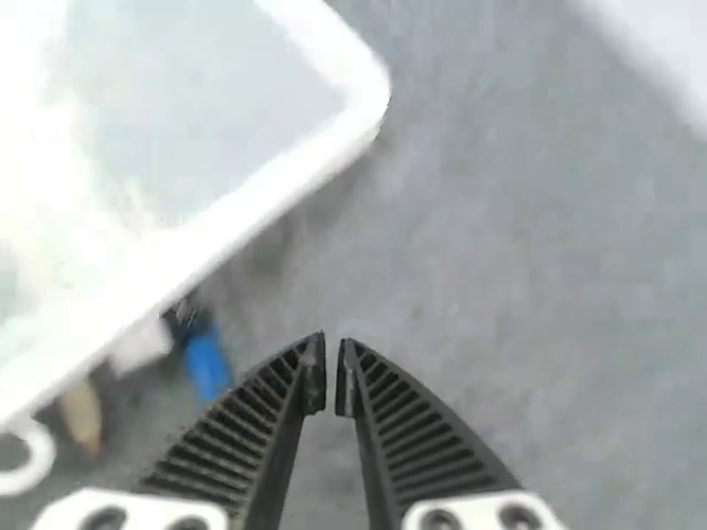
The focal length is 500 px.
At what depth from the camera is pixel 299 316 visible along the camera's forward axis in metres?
0.21

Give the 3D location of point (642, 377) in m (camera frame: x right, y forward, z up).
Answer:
(0.146, 0.262, -0.058)

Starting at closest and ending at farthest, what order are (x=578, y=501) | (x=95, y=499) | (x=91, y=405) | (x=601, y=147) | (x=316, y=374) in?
(x=95, y=499), (x=316, y=374), (x=91, y=405), (x=578, y=501), (x=601, y=147)

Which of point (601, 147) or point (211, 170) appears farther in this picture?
point (601, 147)

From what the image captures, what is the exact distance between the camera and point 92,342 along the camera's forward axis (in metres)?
0.17

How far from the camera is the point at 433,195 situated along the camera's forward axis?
0.25 m

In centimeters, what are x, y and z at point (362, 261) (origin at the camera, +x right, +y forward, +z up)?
(0.0, 22.8, 0.2)

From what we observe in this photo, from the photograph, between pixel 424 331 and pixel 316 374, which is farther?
pixel 424 331

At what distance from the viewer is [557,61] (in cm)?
32.4

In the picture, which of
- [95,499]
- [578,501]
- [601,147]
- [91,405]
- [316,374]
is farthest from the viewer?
[601,147]

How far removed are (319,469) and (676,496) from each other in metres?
0.18

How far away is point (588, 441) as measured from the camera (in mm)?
239

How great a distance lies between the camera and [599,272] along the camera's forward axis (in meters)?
0.28

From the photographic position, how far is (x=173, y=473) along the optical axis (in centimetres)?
8.4

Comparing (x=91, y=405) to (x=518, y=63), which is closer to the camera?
(x=91, y=405)

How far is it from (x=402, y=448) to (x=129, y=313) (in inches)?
4.76

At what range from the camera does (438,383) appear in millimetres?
223

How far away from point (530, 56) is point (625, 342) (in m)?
0.18

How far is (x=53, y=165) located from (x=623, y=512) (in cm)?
29.0

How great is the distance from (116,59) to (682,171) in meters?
0.34

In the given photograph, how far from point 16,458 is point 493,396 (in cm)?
18.6

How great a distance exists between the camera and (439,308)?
23.4 centimetres

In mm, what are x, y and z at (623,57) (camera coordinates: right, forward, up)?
(179, 345, 143)
